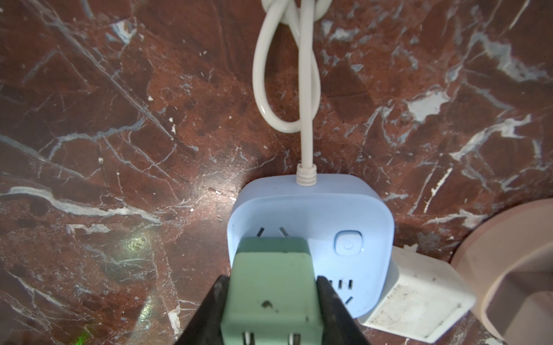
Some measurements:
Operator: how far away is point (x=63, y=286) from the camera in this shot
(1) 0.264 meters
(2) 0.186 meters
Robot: 2
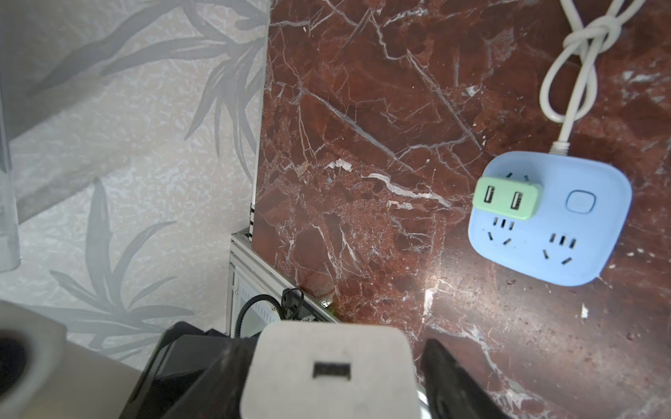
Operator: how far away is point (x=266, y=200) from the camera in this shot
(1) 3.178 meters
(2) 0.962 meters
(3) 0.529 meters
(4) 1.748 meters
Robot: 3
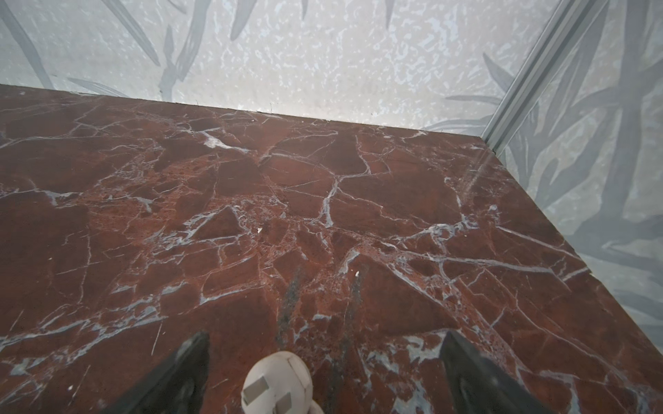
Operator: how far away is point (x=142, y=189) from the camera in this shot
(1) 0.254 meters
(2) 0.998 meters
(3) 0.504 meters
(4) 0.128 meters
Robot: 1
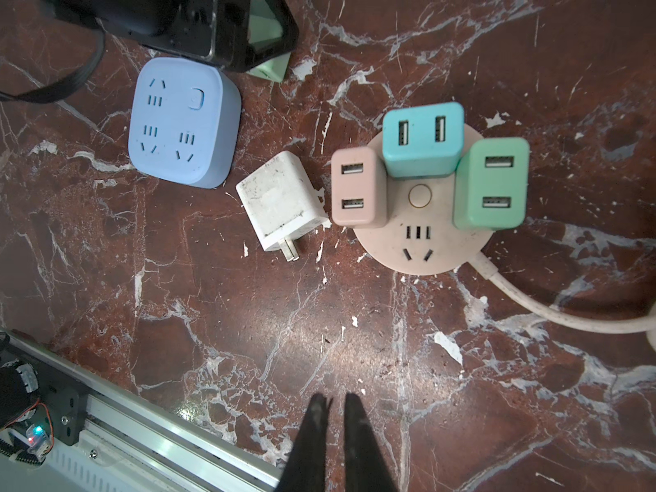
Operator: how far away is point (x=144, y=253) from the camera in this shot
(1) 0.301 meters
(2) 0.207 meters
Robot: 1
